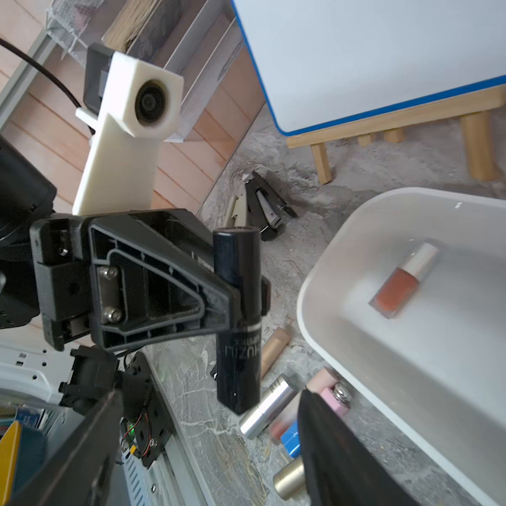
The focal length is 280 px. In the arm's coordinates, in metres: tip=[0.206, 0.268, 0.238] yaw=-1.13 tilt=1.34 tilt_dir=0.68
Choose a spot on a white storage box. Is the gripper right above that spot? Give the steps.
White storage box: pixel (482, 350)
Going straight down, the gripper lands at: (430, 486)
Error right in the picture ≈ 0.072 m
Error up in the picture ≈ 0.071 m
Picture right, in the arm's axes = (cos(yaw), sin(yaw)) = (cos(-1.13), sin(-1.13)) = (0.427, -0.904)
Picture up, in the arm's axes = (-sin(yaw), cos(yaw)) = (0.904, 0.427)
Move = error right × picture right + error up × picture up = 0.072 × (0.427, -0.904) + 0.071 × (0.904, 0.427) = (0.095, -0.035) m
Target = tip + move = (0.206, 0.268) + (0.095, -0.035) = (0.301, 0.233) m
Distance to move = √(0.095² + (-0.035)²) = 0.101 m
Lined up (within 0.02 m)? 0.101 ≥ 0.02, so no
